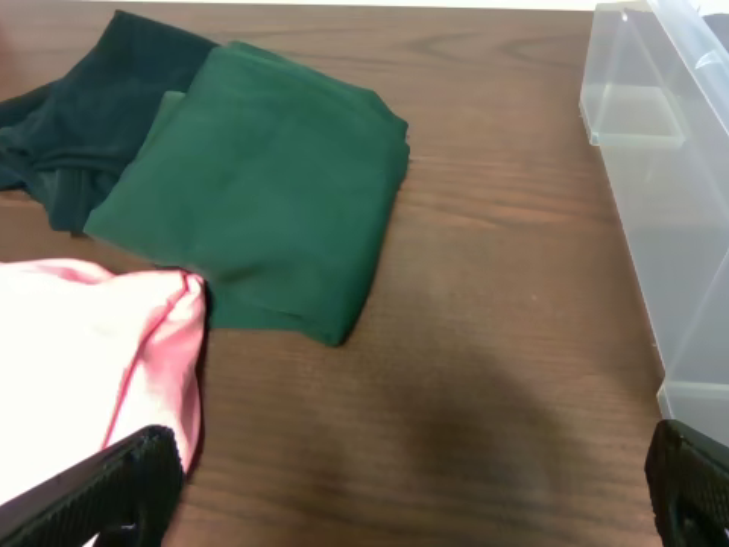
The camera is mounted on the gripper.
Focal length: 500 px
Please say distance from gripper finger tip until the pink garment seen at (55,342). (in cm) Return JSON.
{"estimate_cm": 18}
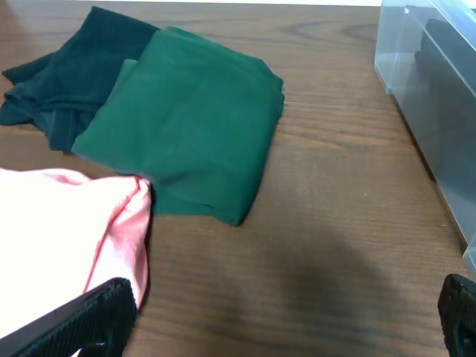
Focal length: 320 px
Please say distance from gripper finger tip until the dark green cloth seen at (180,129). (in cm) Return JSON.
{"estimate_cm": 17}
